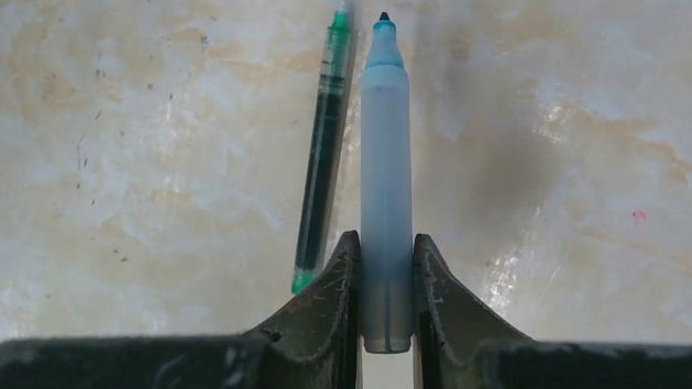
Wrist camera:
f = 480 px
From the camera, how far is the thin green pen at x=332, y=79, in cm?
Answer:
18.1 centimeters
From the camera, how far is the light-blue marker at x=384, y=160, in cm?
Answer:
12.8 centimeters
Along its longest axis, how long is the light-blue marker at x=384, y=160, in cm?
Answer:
9.5 centimeters
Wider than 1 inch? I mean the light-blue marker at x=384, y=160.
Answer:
No
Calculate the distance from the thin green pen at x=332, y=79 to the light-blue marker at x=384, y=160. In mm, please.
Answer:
66 millimeters
